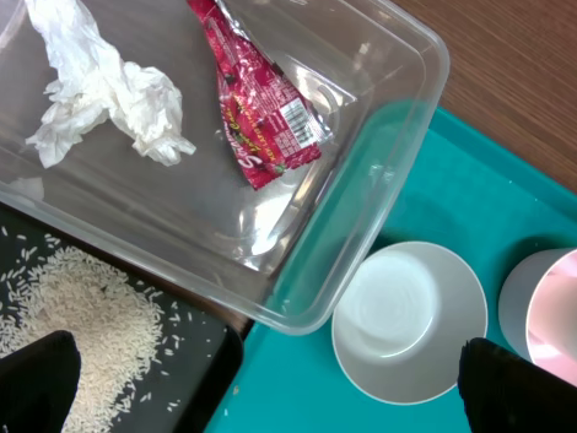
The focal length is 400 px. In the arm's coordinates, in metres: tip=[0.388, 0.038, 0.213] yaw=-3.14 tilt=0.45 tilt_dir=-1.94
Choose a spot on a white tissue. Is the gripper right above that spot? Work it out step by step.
White tissue: pixel (104, 88)
Spot straight below the gripper: (221, 245)
Gap right in the image ≈ -0.073 m
Gap up in the image ≈ 0.102 m
Image right, in the arm's axes = (cos(yaw), sin(yaw)) = (cos(-3.14), sin(-3.14)) = (-1.000, -0.002)
Image up, in the arm's axes = (-sin(yaw), cos(yaw)) = (0.002, -1.000)
Move = gap right × image right + gap up × image up = -0.073 × (-1.000, -0.002) + 0.102 × (0.002, -1.000) = (0.073, -0.102) m
Target = tip + move = (0.388, 0.038) + (0.073, -0.102) = (0.461, -0.064) m
Length of the move = √(0.073² + (-0.102)²) = 0.125 m
Lined up (within 0.02 m)? 0.125 ≥ 0.02, so no
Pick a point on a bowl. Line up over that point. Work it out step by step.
Bowl: pixel (410, 314)
Spot straight below the gripper: (221, 245)
Gap right in the image ≈ 0.157 m
Gap up in the image ≈ -0.058 m
Image right, in the arm's axes = (cos(yaw), sin(yaw)) = (cos(-3.14), sin(-3.14)) = (-1.000, -0.002)
Image up, in the arm's axes = (-sin(yaw), cos(yaw)) = (0.002, -1.000)
Move = gap right × image right + gap up × image up = 0.157 × (-1.000, -0.002) + (-0.058) × (0.002, -1.000) = (-0.157, 0.058) m
Target = tip + move = (0.388, 0.038) + (-0.157, 0.058) = (0.231, 0.096) m
Length of the move = √((-0.157)² + 0.058²) = 0.167 m
Lined up to begin with (within 0.02 m)? 0.167 ≥ 0.02, so no
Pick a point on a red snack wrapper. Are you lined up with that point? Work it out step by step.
Red snack wrapper: pixel (274, 126)
Spot straight below the gripper: (221, 245)
Gap right in the image ≈ 0.035 m
Gap up in the image ≈ 0.088 m
Image right, in the arm's axes = (cos(yaw), sin(yaw)) = (cos(-3.14), sin(-3.14)) = (-1.000, -0.002)
Image up, in the arm's axes = (-sin(yaw), cos(yaw)) = (0.002, -1.000)
Move = gap right × image right + gap up × image up = 0.035 × (-1.000, -0.002) + 0.088 × (0.002, -1.000) = (-0.035, -0.088) m
Target = tip + move = (0.388, 0.038) + (-0.035, -0.088) = (0.353, -0.050) m
Length of the move = √((-0.035)² + (-0.088)²) = 0.095 m
Lined up (within 0.02 m)? 0.095 ≥ 0.02, so no
